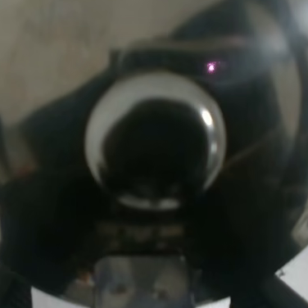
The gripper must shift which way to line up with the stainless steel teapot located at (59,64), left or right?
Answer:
left
